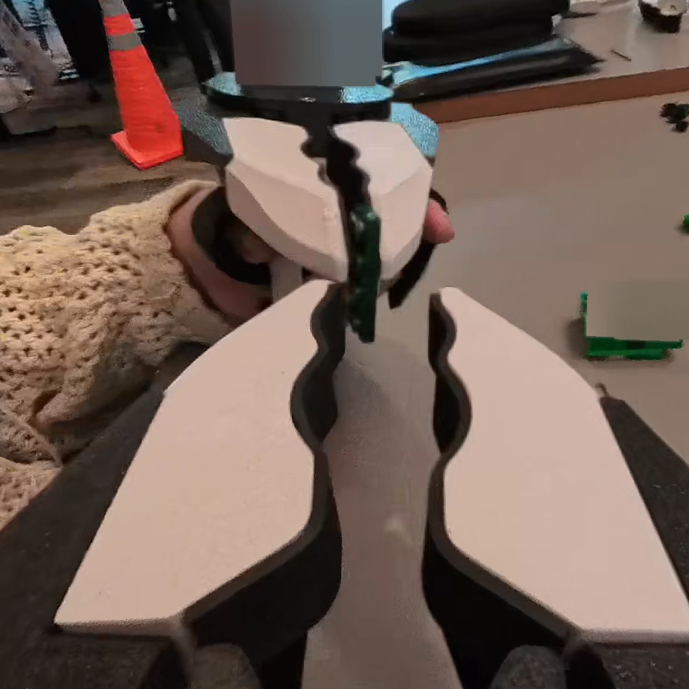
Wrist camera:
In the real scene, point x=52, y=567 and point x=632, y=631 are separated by 0.06 metres, point to point.
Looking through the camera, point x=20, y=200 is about 2.43 metres away.
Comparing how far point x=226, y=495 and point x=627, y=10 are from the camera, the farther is point x=627, y=10.
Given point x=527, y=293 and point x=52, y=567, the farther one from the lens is point x=527, y=293.
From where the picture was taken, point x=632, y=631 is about 0.06 metres away.
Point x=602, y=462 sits 0.08 metres from the camera.
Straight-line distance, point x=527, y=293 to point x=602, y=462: 0.25 metres.
